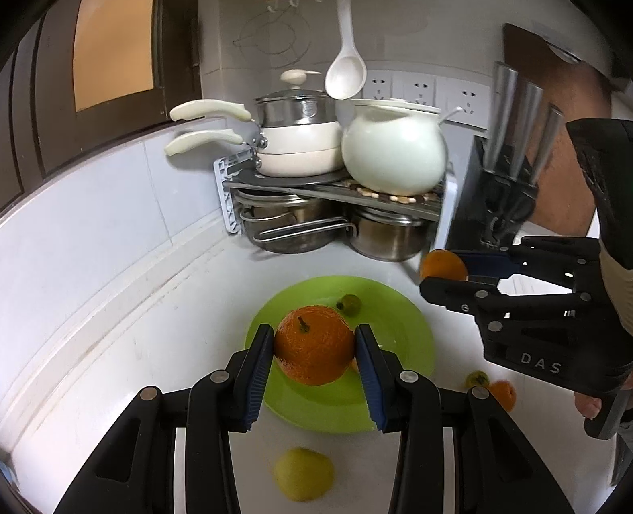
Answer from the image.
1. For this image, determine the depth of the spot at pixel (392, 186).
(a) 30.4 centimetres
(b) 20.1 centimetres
a
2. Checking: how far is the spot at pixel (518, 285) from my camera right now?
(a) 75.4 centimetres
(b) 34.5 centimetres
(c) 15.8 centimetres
b
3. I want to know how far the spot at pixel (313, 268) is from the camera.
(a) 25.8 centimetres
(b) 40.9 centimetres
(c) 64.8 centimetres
b
